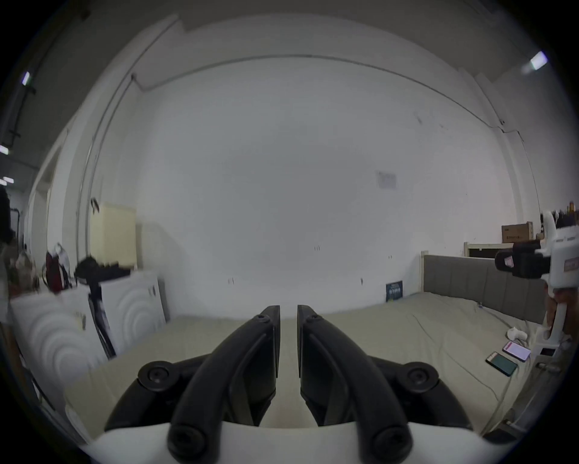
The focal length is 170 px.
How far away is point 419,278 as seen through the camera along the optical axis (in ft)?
3.872

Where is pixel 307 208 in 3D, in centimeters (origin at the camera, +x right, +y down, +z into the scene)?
(13.1, -17.8, 122.8)

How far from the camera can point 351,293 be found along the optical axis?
1.192 metres

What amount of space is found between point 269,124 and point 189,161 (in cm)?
75.9

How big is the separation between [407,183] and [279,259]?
1.288m

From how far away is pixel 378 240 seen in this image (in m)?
1.222

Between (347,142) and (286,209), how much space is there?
30.58 inches

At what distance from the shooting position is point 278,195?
123.0 cm

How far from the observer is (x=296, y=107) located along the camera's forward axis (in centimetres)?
128.1

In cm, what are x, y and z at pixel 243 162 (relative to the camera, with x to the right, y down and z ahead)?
(-35.9, -54.9, 124.0)

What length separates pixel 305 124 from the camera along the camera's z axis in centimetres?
127.0

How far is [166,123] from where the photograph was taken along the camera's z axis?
1244 mm

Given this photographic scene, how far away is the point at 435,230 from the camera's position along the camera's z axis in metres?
1.223

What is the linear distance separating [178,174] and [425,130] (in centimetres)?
256.8

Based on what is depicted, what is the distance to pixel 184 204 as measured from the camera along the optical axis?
120.9cm

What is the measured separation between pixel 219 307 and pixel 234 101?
1828mm

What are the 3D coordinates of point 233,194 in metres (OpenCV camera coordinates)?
(-0.419, -0.288, 1.223)

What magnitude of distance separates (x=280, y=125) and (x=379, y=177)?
0.937m
